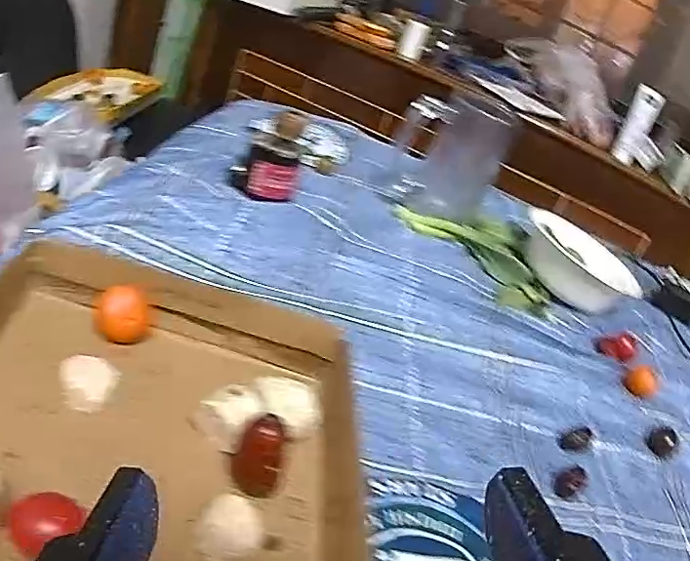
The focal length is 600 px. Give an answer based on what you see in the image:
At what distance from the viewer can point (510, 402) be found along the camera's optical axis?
0.43m

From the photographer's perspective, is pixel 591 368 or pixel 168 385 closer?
pixel 168 385

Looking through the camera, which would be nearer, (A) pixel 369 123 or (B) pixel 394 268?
(B) pixel 394 268

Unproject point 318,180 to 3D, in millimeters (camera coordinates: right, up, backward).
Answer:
(-29, 112, -662)

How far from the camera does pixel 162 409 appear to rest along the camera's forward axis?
0.30 m

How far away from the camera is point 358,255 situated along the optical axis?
54.0 cm

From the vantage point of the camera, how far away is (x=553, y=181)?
1140 millimetres

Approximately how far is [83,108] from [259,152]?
0.62 metres

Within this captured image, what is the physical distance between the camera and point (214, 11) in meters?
1.30

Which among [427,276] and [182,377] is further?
[427,276]

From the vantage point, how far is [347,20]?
1190mm

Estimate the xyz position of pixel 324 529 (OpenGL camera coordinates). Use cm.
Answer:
(-1.0, -12.2, -27.8)

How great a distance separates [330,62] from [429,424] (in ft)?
3.30

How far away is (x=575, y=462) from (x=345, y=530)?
8.57 inches

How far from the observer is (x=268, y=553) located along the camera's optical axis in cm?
25.4

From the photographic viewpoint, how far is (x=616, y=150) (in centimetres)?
110.5

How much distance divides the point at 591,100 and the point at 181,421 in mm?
1074
